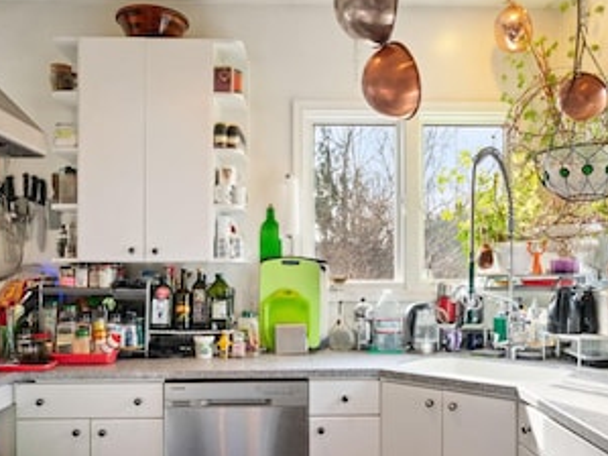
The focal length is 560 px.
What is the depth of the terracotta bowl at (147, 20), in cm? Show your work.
Opposite edges: (115, 20), (189, 21)
True size ≈ 36.8 cm
Size in pixels = √((189 - 115)² + (21 - 20)²) = 74 px
Distance from the camera = focal length · true size / size in pixels = 560 · 36.8 / 74 = 278.5 cm
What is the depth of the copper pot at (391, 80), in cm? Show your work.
Opposite edges: (393, 40), (393, 118)
True size ≈ 33.6 cm
Size in pixels = 118 - 40 = 78 px
Distance from the camera = focal length · true size / size in pixels = 560 · 33.6 / 78 = 241.2 cm
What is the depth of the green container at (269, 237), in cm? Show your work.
Opposite edges: (270, 206), (270, 259)
True size ≈ 28.7 cm
Size in pixels = 259 - 206 = 53 px
Distance from the camera = focal length · true size / size in pixels = 560 · 28.7 / 53 = 303.2 cm
